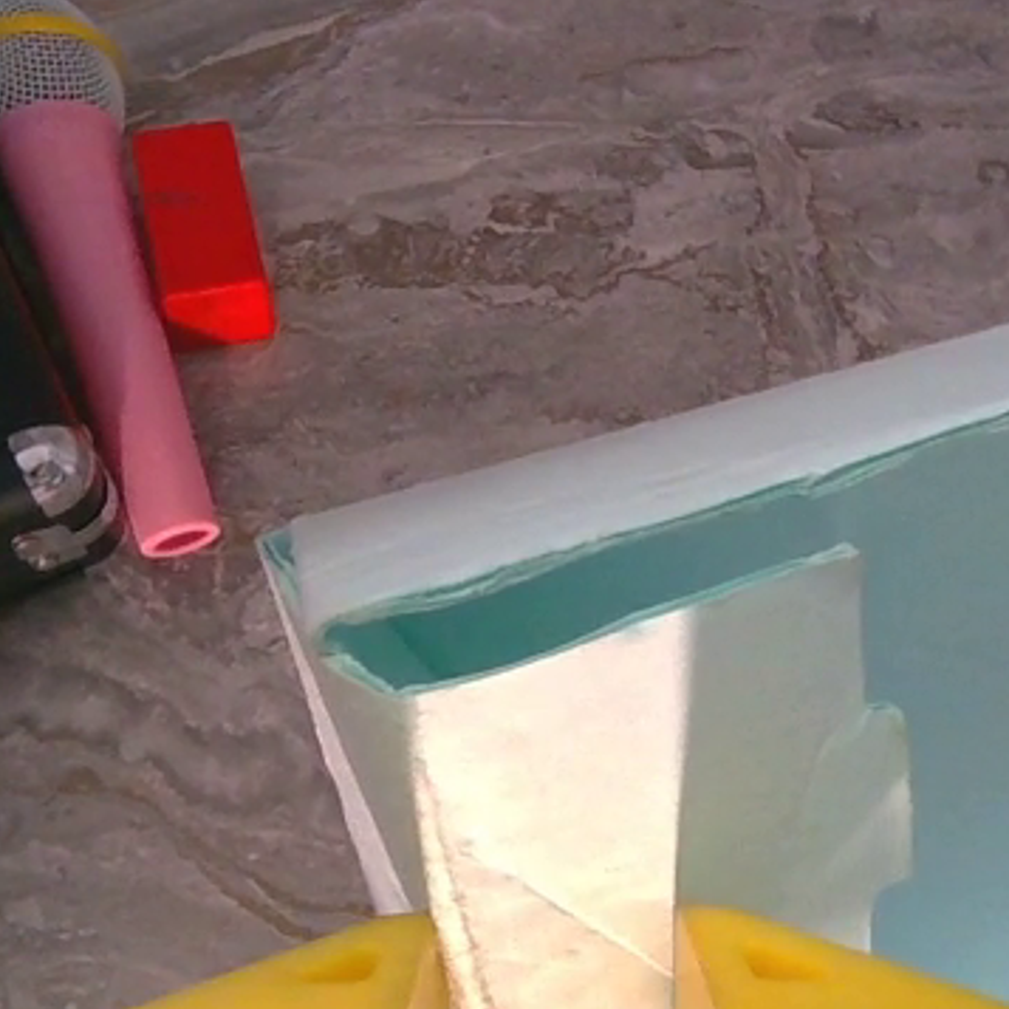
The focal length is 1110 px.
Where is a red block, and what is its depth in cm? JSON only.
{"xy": [193, 187], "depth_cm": 32.2}
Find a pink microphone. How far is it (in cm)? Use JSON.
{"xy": [29, 74], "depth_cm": 31.2}
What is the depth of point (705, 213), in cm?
38.0
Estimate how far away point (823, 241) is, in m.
0.381
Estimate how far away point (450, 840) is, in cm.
8.2
